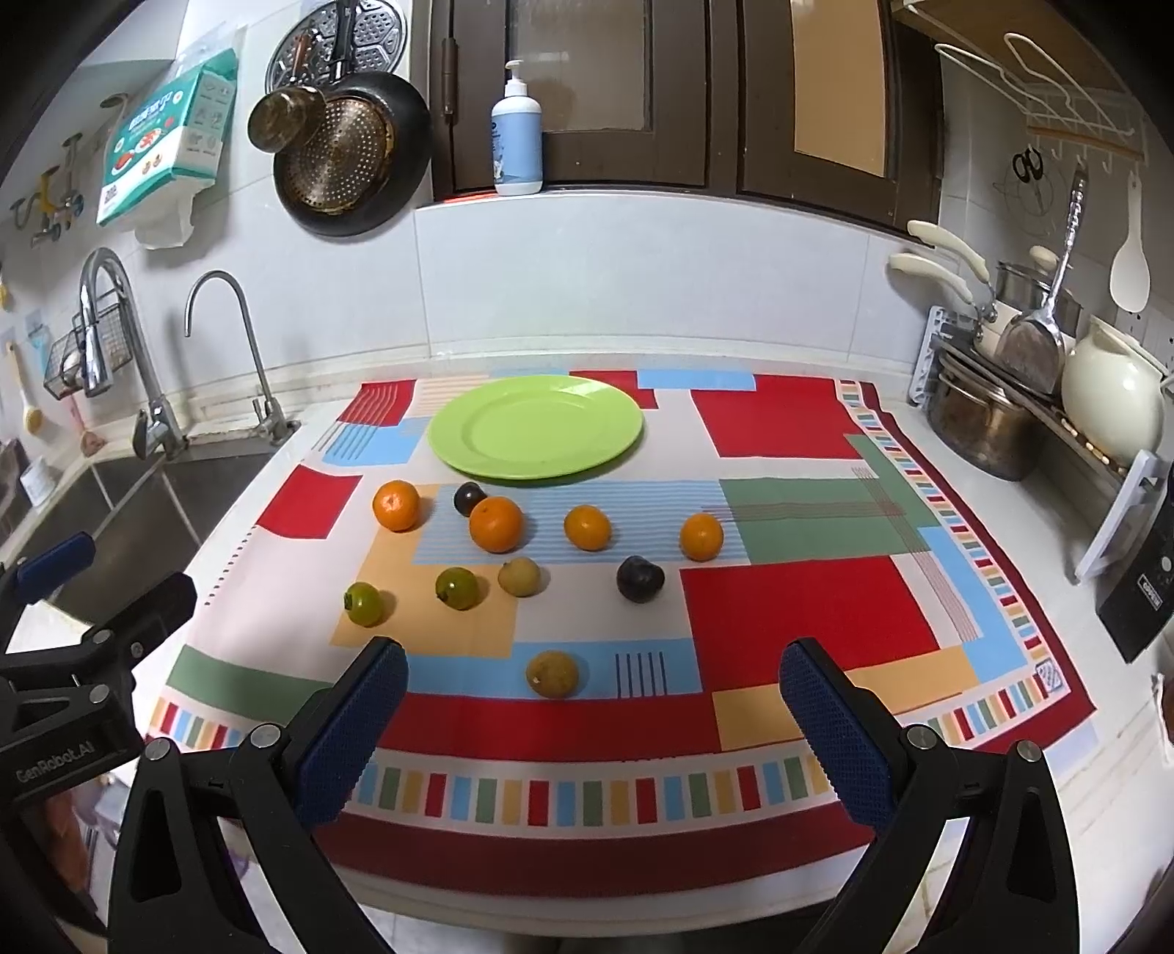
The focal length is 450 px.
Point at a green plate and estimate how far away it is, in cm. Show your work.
Location: (544, 425)
Edges: (429, 427), (641, 427)
Apparent size = 641 - 429 = 212 px
Real size ≈ 21.5 cm
Distance = focal length × real size / apparent size = 450 × 21.5 / 212 = 45.6 cm
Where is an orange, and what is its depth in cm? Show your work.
Location: (495, 521)
Edges: (496, 496), (496, 552)
Apparent size = 552 - 496 = 56 px
Real size ≈ 4.0 cm
Distance = focal length × real size / apparent size = 450 × 4.0 / 56 = 32.1 cm
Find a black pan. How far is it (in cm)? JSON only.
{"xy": [389, 164], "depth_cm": 35.3}
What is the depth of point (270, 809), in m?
0.042
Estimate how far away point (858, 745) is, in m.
0.064
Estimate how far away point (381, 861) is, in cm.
15.0
